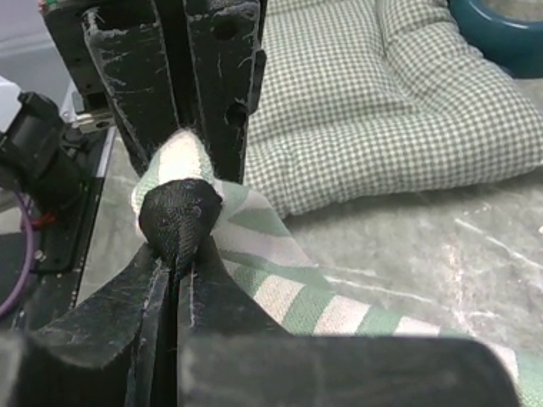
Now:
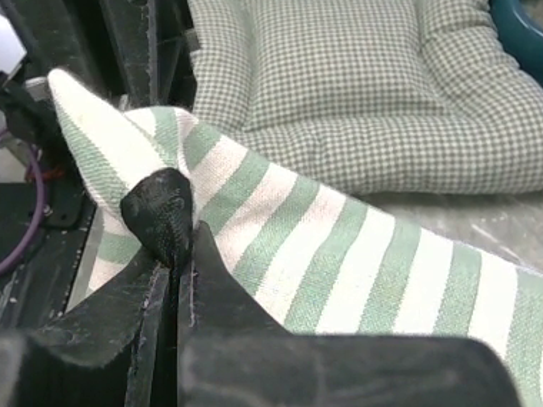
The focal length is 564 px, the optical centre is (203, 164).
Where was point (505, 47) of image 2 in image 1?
[466, 39]
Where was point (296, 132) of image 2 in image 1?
[268, 149]
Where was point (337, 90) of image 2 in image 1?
[304, 103]
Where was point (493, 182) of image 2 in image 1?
[468, 172]
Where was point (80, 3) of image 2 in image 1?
moved
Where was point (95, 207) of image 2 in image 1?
[86, 248]
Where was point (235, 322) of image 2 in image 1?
on the gripper
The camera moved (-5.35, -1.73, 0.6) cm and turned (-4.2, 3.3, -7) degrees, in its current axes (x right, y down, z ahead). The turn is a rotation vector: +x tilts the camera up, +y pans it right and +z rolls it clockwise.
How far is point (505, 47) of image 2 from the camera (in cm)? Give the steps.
In image 1: (466, 39)
Lens distortion: small
Corrected for the turn = (466, 39) rotated by (4.2, -3.3, 7) degrees = (447, 30)
Disparity in x = 447 - 505 = -58 px
Pixels from centre = 447 - 203 = 244 px
Depth = (focal length · move right - pixels from centre · move ahead) / disparity = (564 · (-5.35) - 244 · 0.6) / (-58) = (-3017.4 - 146.4) / (-58) = -3163.8 / (-58) = 54.5 cm
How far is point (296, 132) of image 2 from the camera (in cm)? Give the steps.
In image 1: (268, 149)
Lens distortion: small
Corrected for the turn = (268, 149) rotated by (4.2, -3.3, 7) degrees = (239, 114)
Disparity in x = 239 - 296 = -57 px
Pixels from centre = 239 - 203 = 36 px
Depth = (focal length · move right - pixels from centre · move ahead) / disparity = (564 · (-5.35) - 36 · 0.6) / (-57) = (-3017.4 - 21.6) / (-57) = -3039 / (-57) = 53.3 cm
